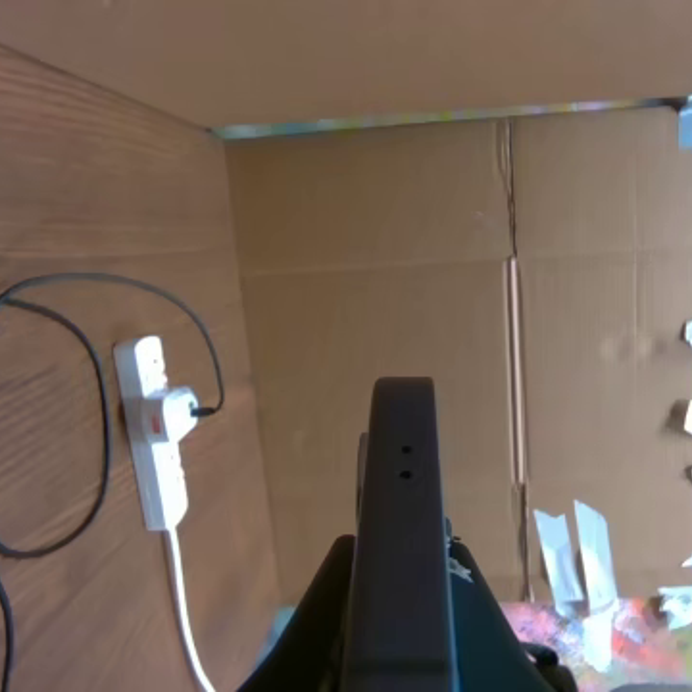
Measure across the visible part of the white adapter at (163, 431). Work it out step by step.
Physical size ≈ 20.5 cm
Opposite edges: (149, 338), (178, 522)
Size in the image = √((178 − 149)² + (522 − 338)²) = 186 px
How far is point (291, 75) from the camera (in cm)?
65.2
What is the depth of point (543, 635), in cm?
108.8
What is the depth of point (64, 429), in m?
0.54
